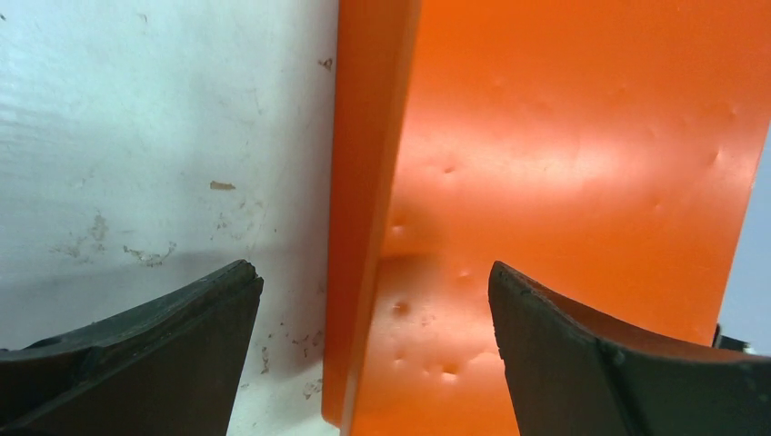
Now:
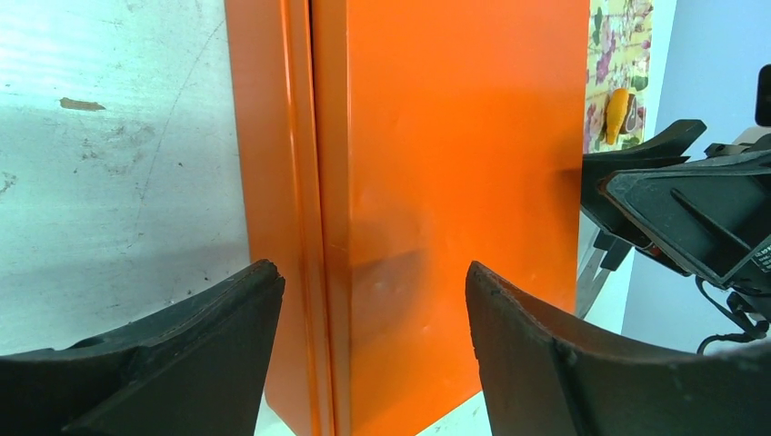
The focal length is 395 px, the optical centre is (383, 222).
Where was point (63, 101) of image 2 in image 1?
[211, 183]
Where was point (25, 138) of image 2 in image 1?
[186, 213]
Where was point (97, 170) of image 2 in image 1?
[225, 237]
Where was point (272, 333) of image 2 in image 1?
on the gripper
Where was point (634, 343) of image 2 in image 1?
on the gripper
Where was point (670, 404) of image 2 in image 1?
on the gripper
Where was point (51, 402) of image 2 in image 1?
on the gripper
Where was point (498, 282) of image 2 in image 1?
on the gripper
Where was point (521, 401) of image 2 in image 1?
on the gripper
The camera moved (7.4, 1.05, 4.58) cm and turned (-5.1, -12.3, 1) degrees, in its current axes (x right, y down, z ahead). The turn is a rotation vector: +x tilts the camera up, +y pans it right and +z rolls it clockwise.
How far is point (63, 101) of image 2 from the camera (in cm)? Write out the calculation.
Match in image 1: (211, 183)
Lens distortion: small
With the camera's turn undone = (211, 183) rotated by (5.1, 12.3, -1) degrees = (302, 153)
Disparity in x = 302 - 63 = 239 px
Pixels from centre = 302 - 383 = -81 px
Depth = (focal length * move right - pixels from centre * move ahead) / disparity = (395 * 7.4 - (-81) * 4.58) / 239 = (2923 - (-370.98)) / 239 = 3293.98 / 239 = 13.8 cm
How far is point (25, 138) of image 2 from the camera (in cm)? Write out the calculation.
Match in image 1: (186, 213)
Lens distortion: small
With the camera's turn undone = (186, 213) rotated by (5.1, 12.3, -1) degrees = (282, 182)
Disparity in x = 282 - 25 = 257 px
Pixels from centre = 282 - 383 = -101 px
Depth = (focal length * move right - pixels from centre * move ahead) / disparity = (395 * 7.4 - (-101) * 4.58) / 257 = (2923 - (-462.58)) / 257 = 3385.58 / 257 = 13.2 cm
